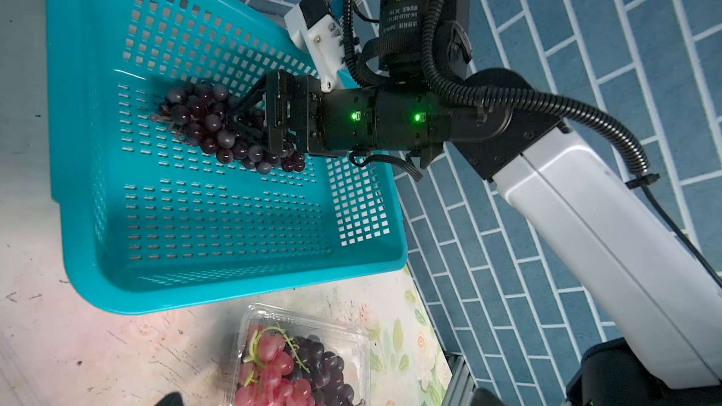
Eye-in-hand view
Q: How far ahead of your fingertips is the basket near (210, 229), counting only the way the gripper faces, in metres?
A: Roughly 0.219 m.
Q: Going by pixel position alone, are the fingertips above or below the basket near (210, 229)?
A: The fingertips appear below the basket near (210, 229) in the image.
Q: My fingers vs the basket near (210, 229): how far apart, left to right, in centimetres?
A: Estimate: 12.8 cm left.
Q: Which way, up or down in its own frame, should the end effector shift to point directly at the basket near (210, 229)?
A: It's down.
